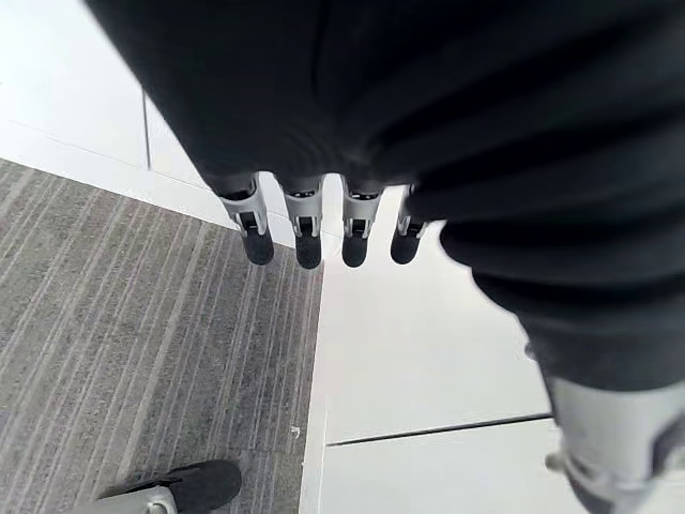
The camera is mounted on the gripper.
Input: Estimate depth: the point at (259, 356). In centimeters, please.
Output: ~61.9 centimeters
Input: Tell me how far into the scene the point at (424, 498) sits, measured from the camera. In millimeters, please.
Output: ~268 millimeters
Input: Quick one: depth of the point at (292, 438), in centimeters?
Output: ~57.6 centimeters
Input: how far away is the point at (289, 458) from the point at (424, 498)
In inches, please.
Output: ~14.3 inches
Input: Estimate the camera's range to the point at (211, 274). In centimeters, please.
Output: ~65.1 centimeters
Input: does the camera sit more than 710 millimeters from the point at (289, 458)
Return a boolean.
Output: false
